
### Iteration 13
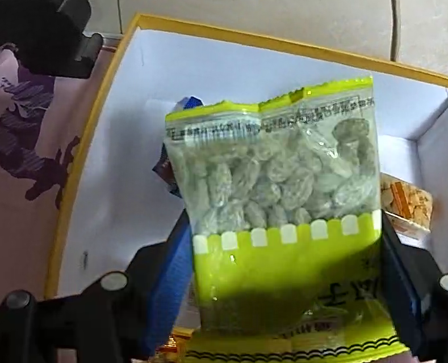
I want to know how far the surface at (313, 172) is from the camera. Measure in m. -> About 0.107 m.
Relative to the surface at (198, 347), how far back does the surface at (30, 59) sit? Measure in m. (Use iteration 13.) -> Roughly 0.229 m farther from the camera.

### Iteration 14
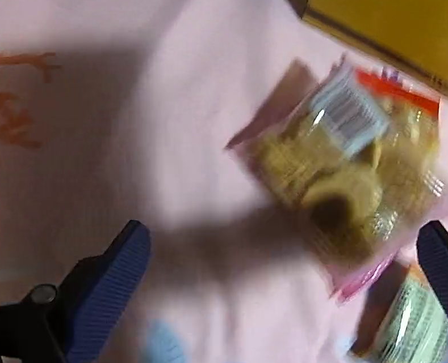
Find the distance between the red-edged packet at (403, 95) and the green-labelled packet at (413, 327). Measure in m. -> They're about 0.137 m apart.
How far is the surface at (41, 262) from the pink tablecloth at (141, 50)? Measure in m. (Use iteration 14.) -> roughly 0.137 m
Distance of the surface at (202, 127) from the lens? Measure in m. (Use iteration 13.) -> The camera is 0.121 m from the surface at (202, 127).
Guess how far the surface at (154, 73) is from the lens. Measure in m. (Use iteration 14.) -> I'd estimate 0.192 m.
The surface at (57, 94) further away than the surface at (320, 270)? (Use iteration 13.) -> Yes
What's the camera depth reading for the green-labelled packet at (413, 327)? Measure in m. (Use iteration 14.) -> About 0.148 m.
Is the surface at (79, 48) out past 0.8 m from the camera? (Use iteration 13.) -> No
